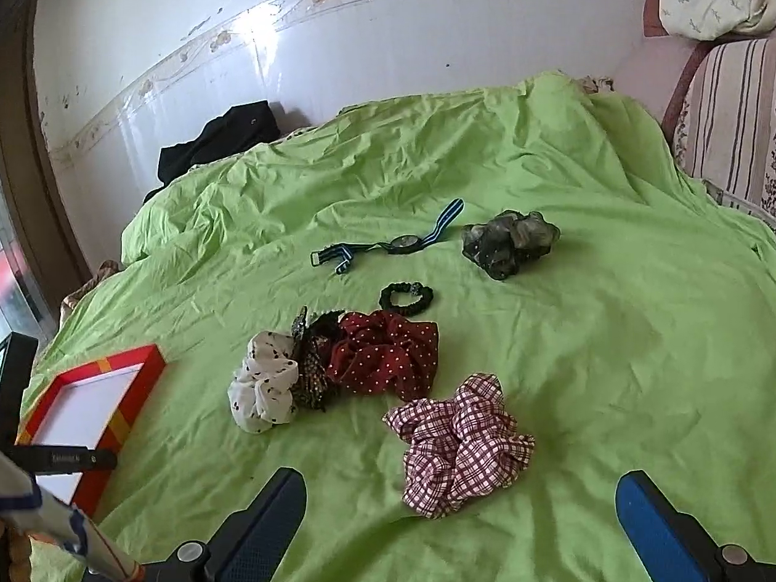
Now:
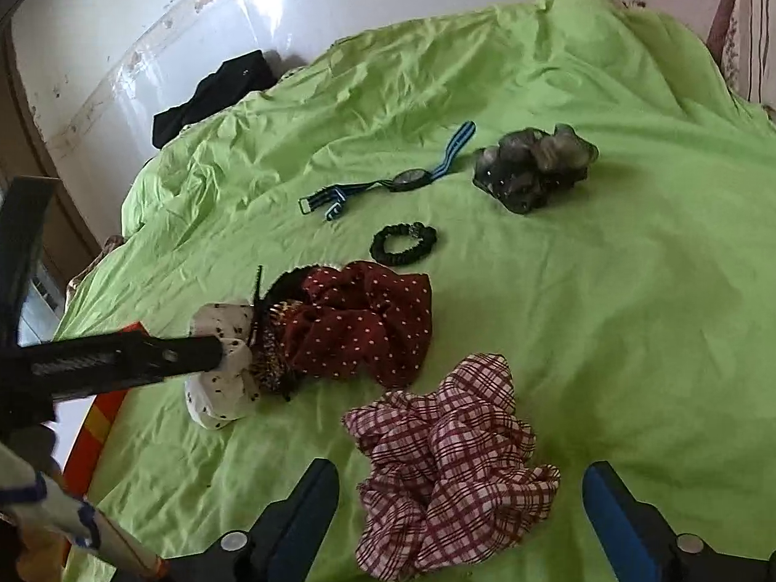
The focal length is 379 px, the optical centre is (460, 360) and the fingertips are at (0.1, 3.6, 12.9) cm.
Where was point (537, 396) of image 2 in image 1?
[515, 404]
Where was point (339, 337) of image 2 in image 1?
[375, 363]
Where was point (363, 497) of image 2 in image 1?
[408, 460]
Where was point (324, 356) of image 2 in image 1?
[363, 377]
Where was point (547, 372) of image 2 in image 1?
[520, 390]
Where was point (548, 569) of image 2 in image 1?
[531, 503]
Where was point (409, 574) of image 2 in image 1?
[442, 507]
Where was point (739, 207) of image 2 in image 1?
[670, 272]
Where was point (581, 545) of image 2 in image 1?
[550, 492]
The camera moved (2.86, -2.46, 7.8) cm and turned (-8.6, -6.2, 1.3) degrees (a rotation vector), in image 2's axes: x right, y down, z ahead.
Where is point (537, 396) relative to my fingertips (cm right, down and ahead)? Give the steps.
In image 1: (515, 404)
Lens distortion: small
Without the rotation = (515, 404) rotated by (8.6, 6.2, -1.3) degrees = (558, 345)
Parallax in y = 345 − 396 = -51 px
Pixels from centre = 345 − 360 = -15 px
Depth = (focal length × move down − pixels from centre × move ahead) / parallax = (379 × (-2.46) − (-15) × 7.8) / (-51) = (-932.34 − (-117)) / (-51) = -815.34 / (-51) = 16.0 cm
Right of the camera = (x − centre x) × depth / focal length = (537 − 460) × 16.0 / 379 = 3.3 cm
Down from the camera = (y − centre y) × depth / focal length = (396 − 360) × 16.0 / 379 = 1.5 cm
From the fingertips = (right, down, depth) − fingertips = (3.3, 1.5, 16.0) − (0.1, 3.6, 12.9) = (3.2, -2.1, 3.1) cm
Between the fingers? no
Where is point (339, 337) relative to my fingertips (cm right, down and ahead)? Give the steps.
In image 1: (375, 363)
Lens distortion: small
Without the rotation = (375, 363) rotated by (8.6, 6.2, -1.3) degrees = (416, 308)
Parallax in x = 416 − 339 = 77 px
Pixels from centre = 416 − 460 = -44 px
Depth = (focal length × move right − pixels from centre × move ahead) / parallax = (379 × 2.86 − (-44) × 7.8) / 77 = (1083.94 − (-343.2)) / 77 = 1427.14 / 77 = 18.5 cm
Right of the camera ≈ -6.1 cm
Down from the camera ≈ -1.2 cm
From the fingertips = (right, down, depth) − fingertips = (-6.1, -1.2, 18.5) − (0.1, 3.6, 12.9) = (-6.2, -4.8, 5.6) cm
Between the fingers? no
